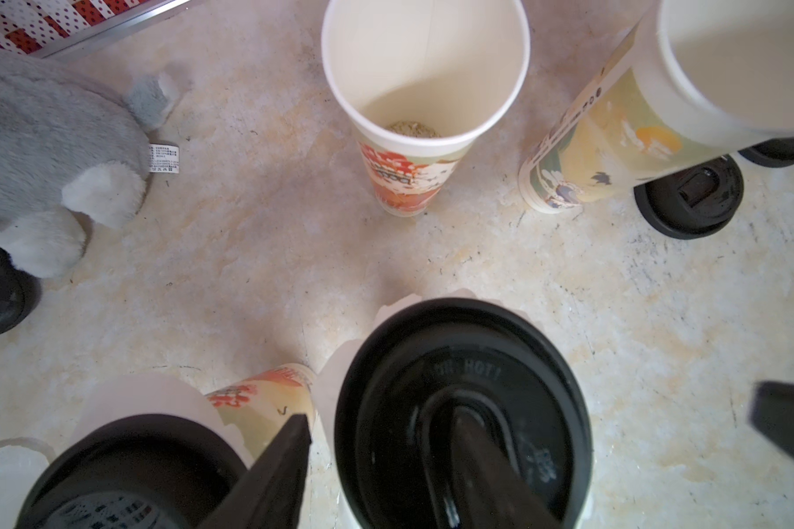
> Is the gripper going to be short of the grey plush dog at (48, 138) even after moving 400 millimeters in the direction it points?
no
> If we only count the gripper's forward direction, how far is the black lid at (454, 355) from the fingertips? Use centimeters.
1
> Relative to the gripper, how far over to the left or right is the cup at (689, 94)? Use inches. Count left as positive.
-5
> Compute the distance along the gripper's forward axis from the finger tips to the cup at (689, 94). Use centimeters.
8
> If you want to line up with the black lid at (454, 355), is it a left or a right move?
right
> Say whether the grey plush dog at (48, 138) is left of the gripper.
yes
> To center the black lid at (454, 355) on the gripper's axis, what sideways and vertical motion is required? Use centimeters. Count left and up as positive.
-2, 2
